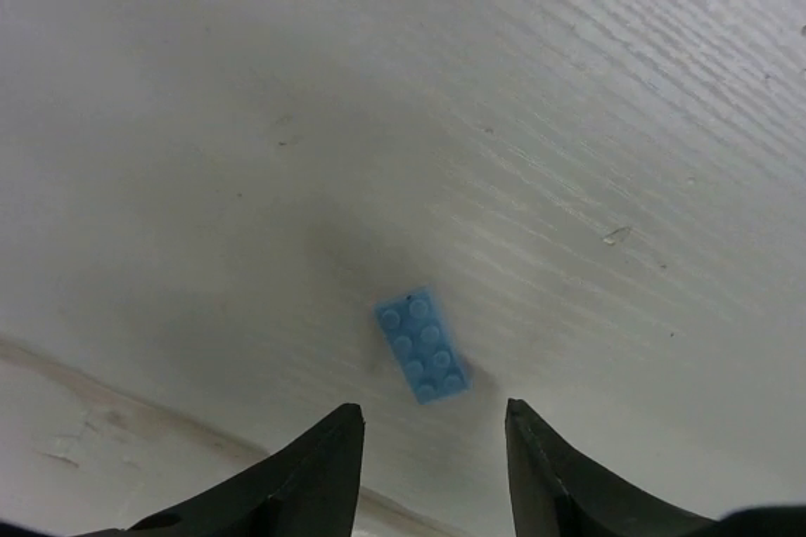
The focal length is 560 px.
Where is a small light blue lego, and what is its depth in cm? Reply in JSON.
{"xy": [411, 322], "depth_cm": 15.0}
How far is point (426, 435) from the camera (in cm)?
16.8
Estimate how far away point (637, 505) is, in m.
0.079
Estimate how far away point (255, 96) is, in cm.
12.8
